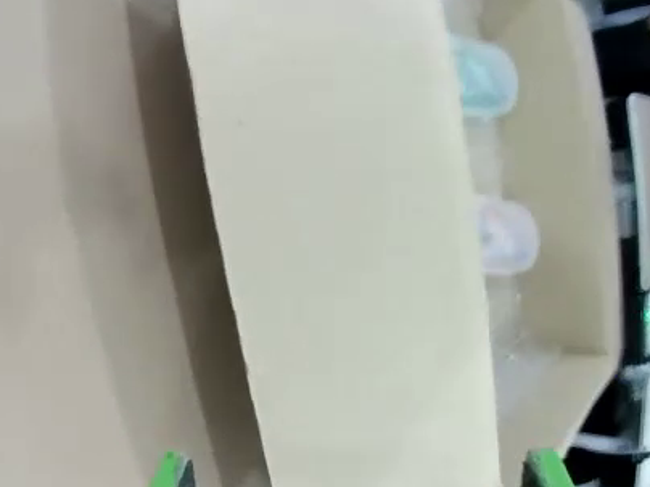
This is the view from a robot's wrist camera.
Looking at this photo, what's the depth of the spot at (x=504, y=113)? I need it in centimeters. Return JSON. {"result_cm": 51.2}
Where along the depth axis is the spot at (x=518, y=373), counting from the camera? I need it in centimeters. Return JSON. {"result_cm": 46.2}
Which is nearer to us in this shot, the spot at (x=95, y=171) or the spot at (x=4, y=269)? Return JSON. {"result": "spot at (x=4, y=269)"}
